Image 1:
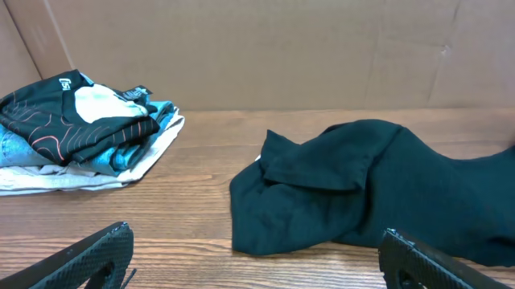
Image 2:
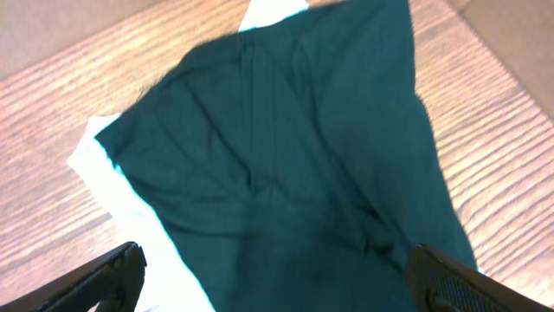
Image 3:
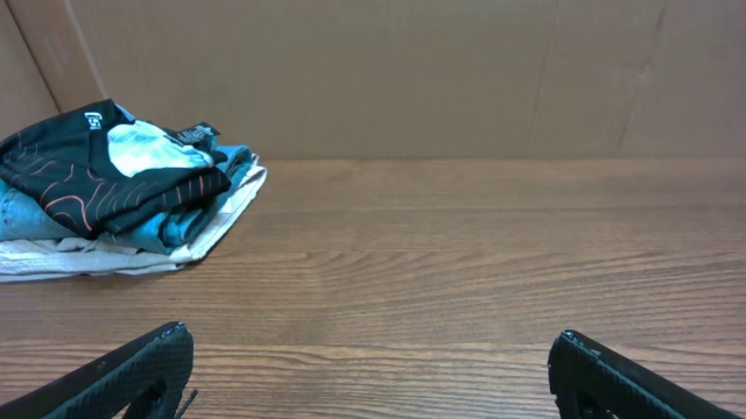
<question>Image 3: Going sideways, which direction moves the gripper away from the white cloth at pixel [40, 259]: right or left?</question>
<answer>Right.</answer>
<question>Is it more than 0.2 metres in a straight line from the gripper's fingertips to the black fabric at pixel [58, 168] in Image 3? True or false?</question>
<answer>True.</answer>
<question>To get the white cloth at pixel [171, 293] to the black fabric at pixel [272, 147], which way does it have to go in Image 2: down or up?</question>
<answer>Up.</answer>
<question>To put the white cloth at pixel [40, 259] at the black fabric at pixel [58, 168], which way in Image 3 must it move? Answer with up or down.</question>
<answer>Up.</answer>
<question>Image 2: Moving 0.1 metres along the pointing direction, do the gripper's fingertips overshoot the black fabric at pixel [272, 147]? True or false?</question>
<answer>False.</answer>
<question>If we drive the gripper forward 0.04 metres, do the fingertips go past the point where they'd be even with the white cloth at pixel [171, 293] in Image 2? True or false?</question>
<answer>False.</answer>
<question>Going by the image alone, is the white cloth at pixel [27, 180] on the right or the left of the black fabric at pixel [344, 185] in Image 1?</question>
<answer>Left.</answer>
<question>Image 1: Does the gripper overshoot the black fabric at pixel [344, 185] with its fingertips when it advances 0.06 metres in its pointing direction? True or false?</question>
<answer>False.</answer>
